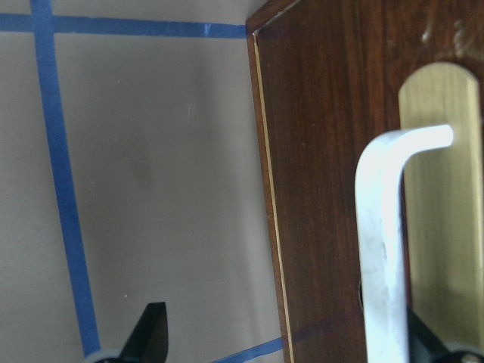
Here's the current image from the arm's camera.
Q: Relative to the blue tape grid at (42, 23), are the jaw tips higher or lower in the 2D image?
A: lower
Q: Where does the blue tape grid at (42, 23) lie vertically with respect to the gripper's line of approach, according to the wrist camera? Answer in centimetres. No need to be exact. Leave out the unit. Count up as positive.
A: 14
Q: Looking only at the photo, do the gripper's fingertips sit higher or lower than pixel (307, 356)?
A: higher
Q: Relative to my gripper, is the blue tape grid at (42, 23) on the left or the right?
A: left
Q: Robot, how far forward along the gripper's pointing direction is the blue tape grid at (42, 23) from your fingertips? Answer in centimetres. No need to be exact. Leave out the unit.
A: 6
